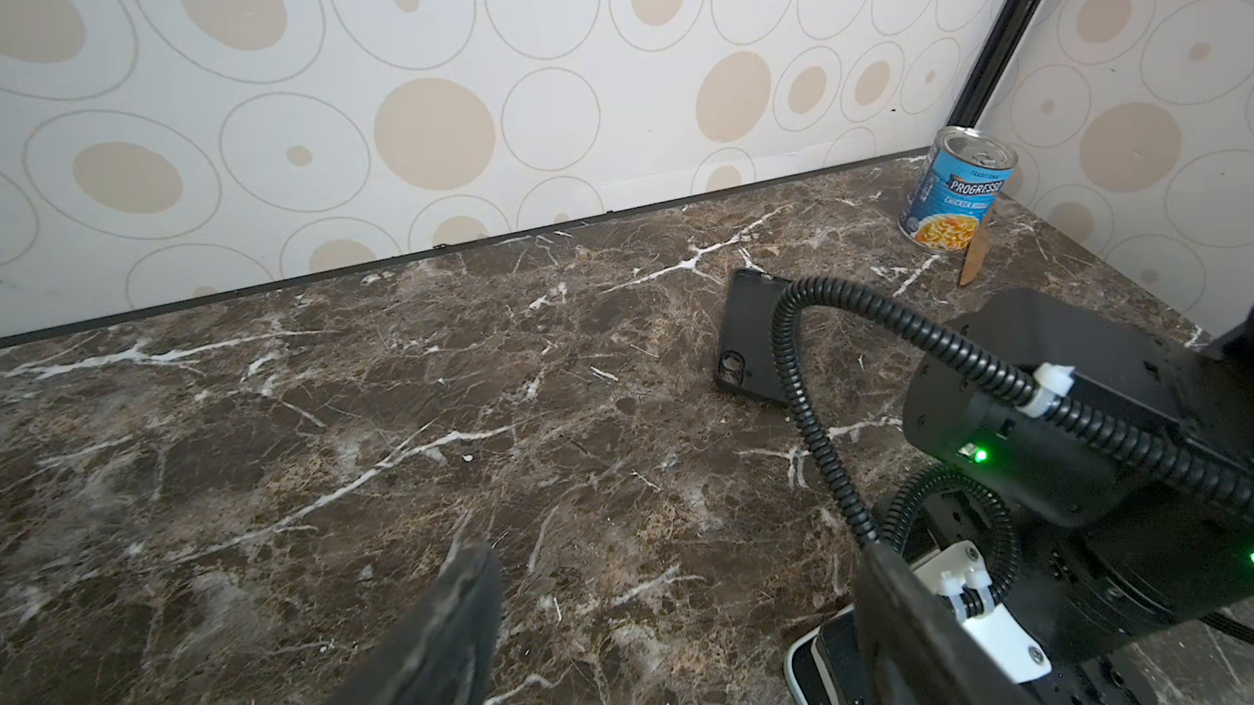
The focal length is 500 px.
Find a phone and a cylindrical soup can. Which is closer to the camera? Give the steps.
Phone: at (744, 373), depth ≈ 43.1 cm
Cylindrical soup can: at (970, 161), depth ≈ 51.5 cm
Depths: 43.1 < 51.5
Closer: phone
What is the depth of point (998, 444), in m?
0.17
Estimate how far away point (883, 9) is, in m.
0.61
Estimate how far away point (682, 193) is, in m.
0.65
